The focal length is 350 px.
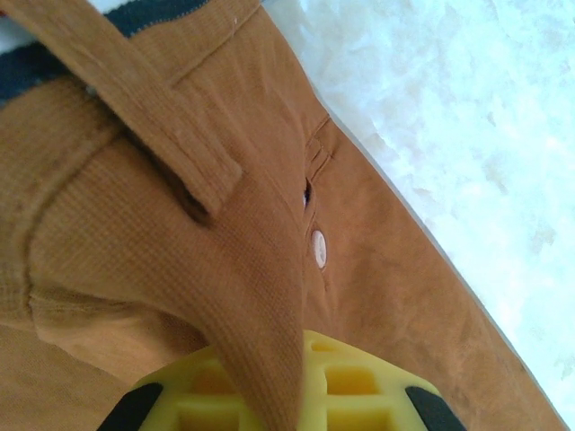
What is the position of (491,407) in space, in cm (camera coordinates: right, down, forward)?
(14.4, 12.9, 23.9)

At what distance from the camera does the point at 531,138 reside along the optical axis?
260 mm

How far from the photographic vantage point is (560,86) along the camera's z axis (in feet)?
0.888

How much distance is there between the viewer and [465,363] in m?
0.233

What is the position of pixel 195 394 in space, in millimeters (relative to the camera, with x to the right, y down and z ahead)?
(-15, 31, 62)

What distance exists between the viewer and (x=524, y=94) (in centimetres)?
26.0

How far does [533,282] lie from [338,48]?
0.705 ft

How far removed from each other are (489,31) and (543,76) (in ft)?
0.188

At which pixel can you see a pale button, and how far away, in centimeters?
(318, 249), 20.4 centimeters

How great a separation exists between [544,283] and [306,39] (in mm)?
240

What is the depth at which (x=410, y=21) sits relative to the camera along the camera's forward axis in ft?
0.766

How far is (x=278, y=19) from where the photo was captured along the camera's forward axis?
0.679 feet

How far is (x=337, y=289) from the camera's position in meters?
0.211

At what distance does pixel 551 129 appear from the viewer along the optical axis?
26.6cm

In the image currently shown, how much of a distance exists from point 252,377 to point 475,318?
22.6 centimetres

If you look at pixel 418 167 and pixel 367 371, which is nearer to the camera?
pixel 367 371

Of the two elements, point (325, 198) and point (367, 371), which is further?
point (325, 198)

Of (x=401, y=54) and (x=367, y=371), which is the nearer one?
(x=367, y=371)
